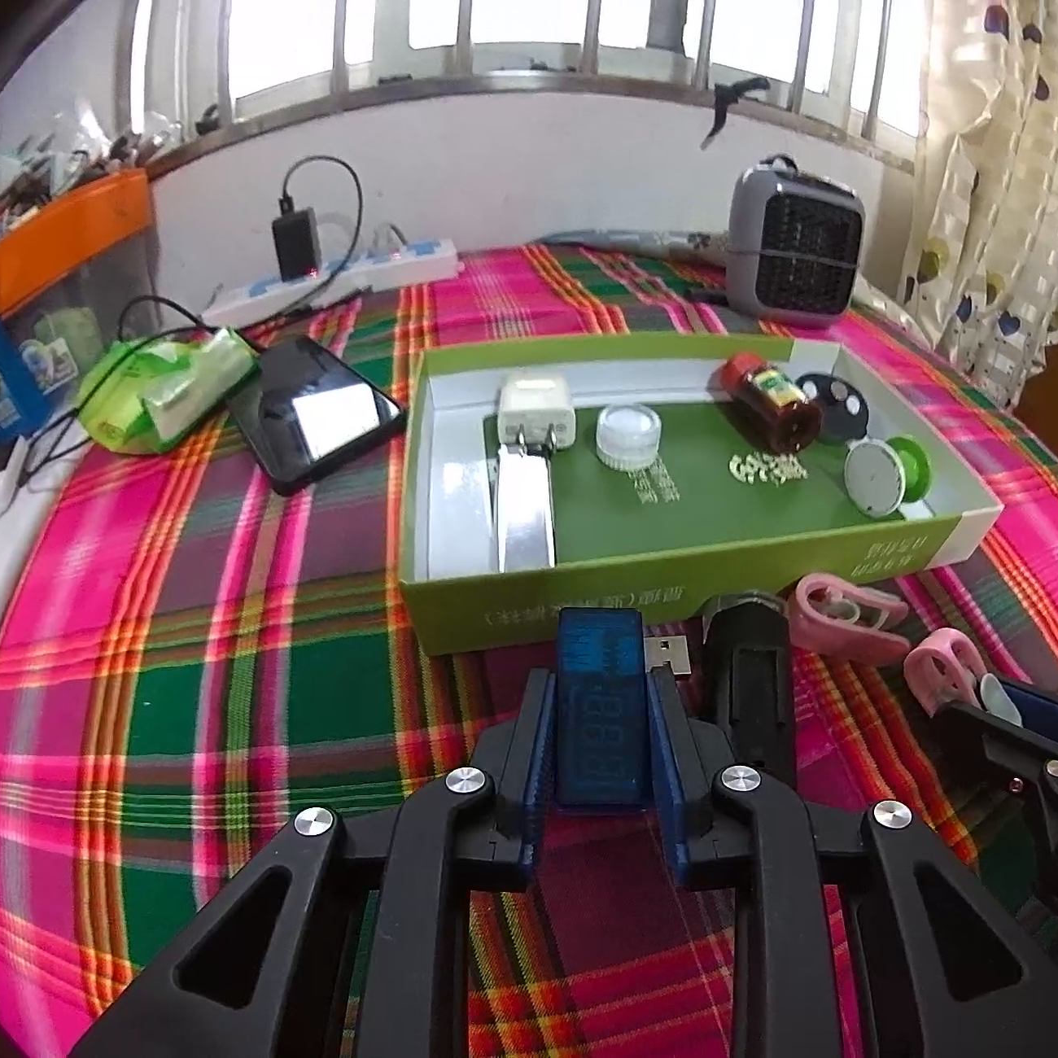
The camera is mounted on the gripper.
Is it wrong to say the black phone isn't to the left of the white charger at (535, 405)?

yes

In the horizontal range covered by the white charger and the black phone, is the black phone at the right or left end?

left

